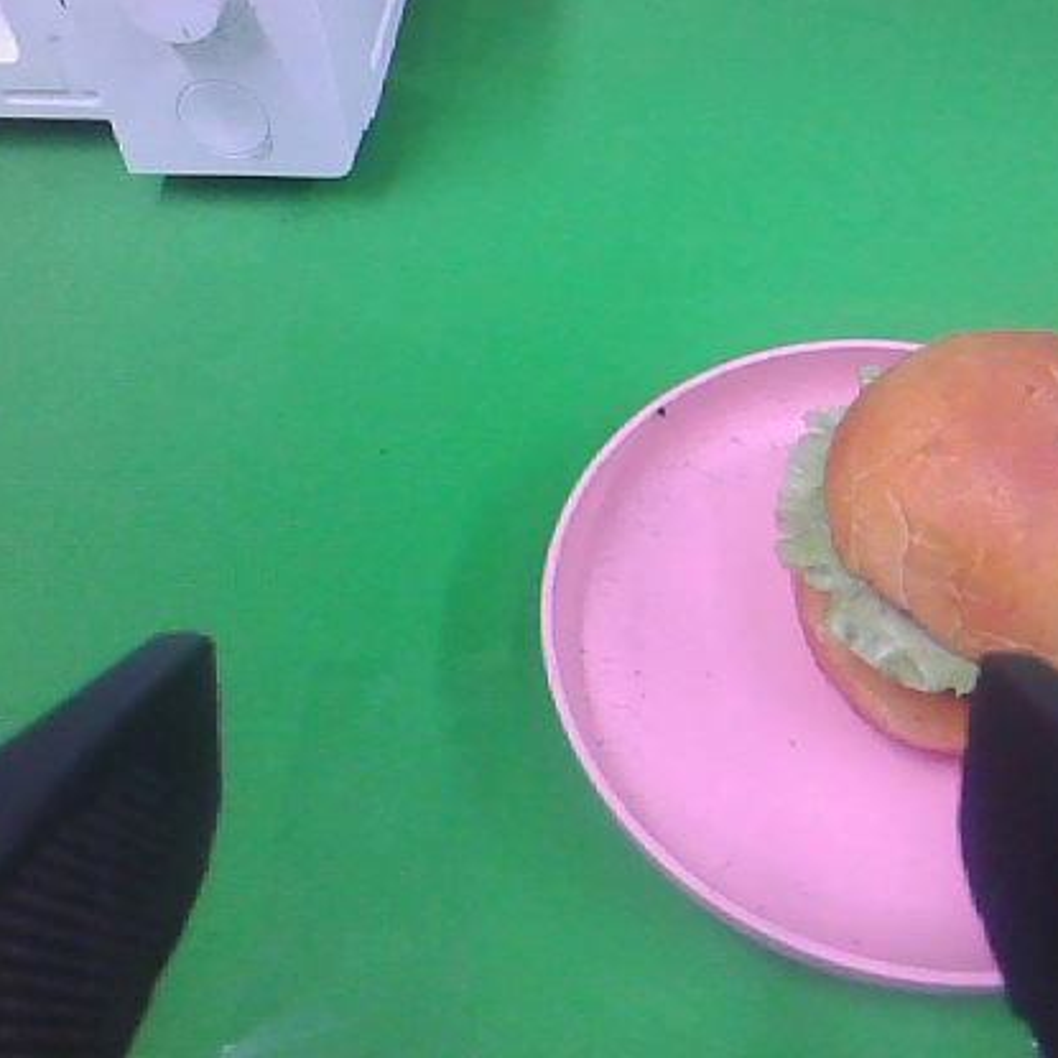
Carrying the round button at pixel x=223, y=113 to the pink plate at pixel x=804, y=827 means a horizontal move to the right in the frame.
To place the burger at the round button, the robot would have to move it horizontally to the left in the image.
Pushing the burger to the round button moves it, in depth from the camera, farther
The way the burger must go, vertically in the frame, to land at the pink plate at pixel x=804, y=827 is down.
Considering only the image's vertical axis, the way the burger lies from the round button is down.
